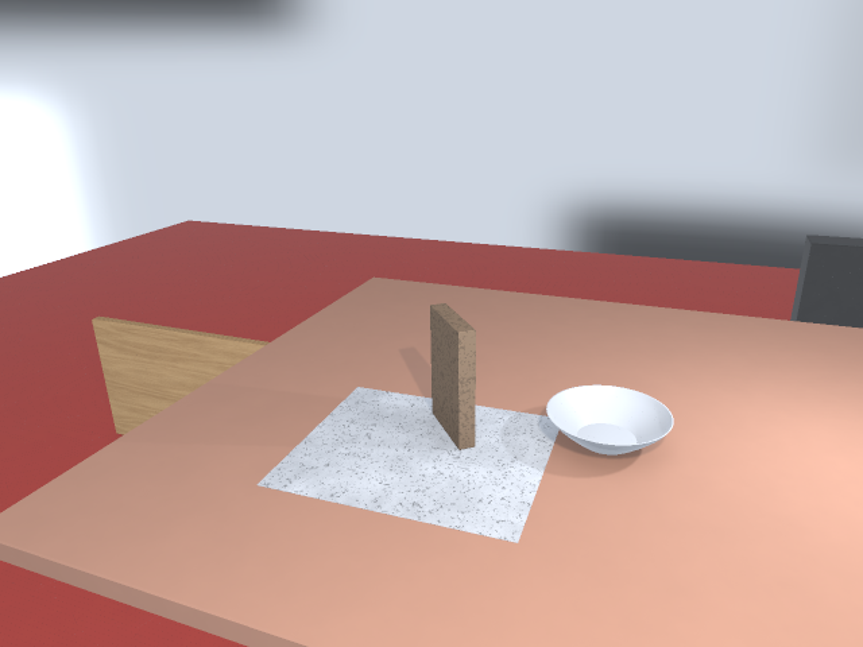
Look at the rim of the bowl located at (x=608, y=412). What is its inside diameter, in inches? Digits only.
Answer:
6.3
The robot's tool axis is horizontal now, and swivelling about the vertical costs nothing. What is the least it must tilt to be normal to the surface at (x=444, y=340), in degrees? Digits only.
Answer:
0
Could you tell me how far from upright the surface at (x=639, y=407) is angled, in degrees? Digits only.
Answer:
46
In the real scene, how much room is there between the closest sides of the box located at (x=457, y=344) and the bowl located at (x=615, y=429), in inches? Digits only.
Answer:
3.8
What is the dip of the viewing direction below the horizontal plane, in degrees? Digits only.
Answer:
21
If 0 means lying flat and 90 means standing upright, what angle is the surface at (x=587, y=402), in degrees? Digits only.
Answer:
43
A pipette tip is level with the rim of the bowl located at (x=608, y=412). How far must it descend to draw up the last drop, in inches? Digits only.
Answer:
1.5
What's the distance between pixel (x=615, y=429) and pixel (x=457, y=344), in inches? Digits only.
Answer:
10.5
